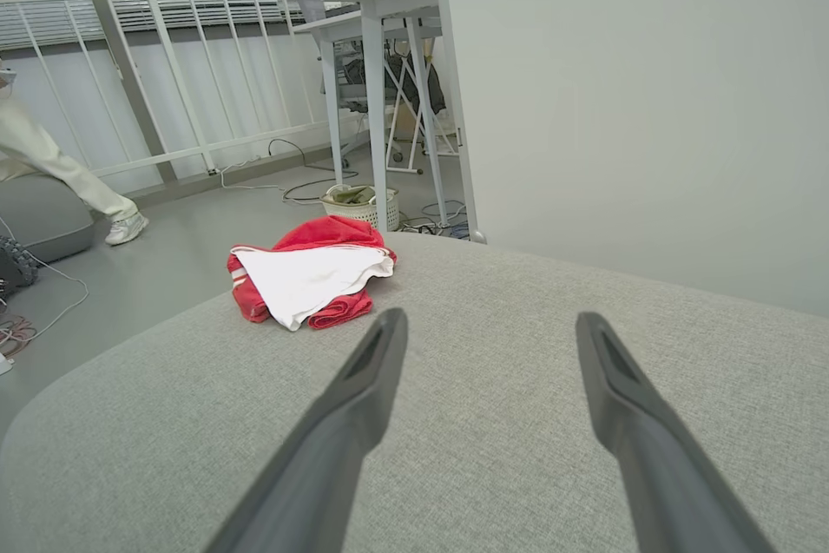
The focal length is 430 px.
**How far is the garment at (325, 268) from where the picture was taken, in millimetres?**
438 mm

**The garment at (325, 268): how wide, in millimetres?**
165 mm

